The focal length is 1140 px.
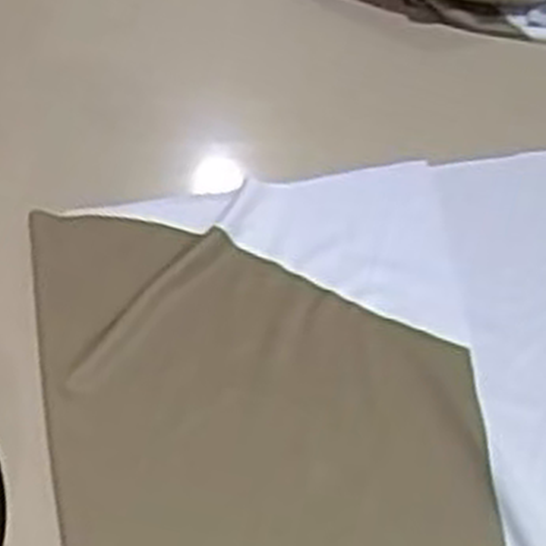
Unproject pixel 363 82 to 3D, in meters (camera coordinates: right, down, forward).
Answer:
(0.063, -0.133, 0.796)

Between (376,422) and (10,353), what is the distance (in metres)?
0.199

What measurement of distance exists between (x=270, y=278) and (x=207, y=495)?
0.465 ft

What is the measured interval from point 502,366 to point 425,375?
4.4cm

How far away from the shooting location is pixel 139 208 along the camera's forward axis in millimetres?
687

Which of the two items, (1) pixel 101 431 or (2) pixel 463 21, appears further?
(2) pixel 463 21

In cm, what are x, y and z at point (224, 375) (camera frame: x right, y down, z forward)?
(-2.6, 5.5, 60.5)

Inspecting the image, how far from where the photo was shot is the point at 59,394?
23.43 inches

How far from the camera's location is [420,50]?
0.803 m

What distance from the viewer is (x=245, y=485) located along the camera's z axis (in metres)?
0.565

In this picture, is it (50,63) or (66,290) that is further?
(50,63)

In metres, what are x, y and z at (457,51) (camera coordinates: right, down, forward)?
(0.131, -0.156, 0.805)

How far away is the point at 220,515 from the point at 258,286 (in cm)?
14.4

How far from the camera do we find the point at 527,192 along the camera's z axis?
0.711 m

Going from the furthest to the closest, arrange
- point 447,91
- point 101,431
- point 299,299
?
point 447,91
point 299,299
point 101,431

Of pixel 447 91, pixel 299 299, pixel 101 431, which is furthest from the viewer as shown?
pixel 447 91

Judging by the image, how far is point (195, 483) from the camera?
565mm

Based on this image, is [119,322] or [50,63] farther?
[50,63]

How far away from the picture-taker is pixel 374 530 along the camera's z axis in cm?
55.1

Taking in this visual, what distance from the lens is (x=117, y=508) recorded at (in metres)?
0.554

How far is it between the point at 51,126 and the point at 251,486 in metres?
0.352

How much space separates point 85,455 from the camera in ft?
1.874

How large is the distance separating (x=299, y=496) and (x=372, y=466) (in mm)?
41
